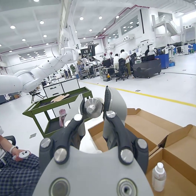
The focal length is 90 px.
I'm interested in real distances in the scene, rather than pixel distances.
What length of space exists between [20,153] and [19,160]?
0.147ft

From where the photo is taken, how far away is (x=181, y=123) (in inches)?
46.72

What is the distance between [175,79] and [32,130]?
4.468 m

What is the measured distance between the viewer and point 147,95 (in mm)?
2268

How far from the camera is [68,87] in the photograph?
1.983 meters

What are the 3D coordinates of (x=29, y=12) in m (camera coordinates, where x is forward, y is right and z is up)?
(3.394, -3.041, 3.781)

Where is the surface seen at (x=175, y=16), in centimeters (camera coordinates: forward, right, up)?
(470.9, 485.1, 512.6)

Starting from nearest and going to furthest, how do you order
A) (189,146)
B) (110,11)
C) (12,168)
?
(189,146) → (12,168) → (110,11)

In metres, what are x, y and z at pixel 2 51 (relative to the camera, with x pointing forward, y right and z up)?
(5.764, -7.026, 3.378)

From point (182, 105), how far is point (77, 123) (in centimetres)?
215.0

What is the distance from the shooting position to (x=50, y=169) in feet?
0.171

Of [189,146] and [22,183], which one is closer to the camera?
[189,146]

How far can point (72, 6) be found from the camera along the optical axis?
11.713 ft

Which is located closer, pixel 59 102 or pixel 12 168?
pixel 12 168

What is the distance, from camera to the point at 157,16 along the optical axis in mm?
4549

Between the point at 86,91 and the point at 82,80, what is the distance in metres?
6.200

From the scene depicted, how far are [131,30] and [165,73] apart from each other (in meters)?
4.067

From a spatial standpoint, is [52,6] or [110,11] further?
[110,11]

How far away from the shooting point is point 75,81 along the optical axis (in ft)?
6.673

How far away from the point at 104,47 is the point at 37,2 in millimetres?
5454

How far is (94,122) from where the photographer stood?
74.7 cm

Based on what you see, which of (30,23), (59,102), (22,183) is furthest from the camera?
(30,23)

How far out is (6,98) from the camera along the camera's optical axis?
5203 mm
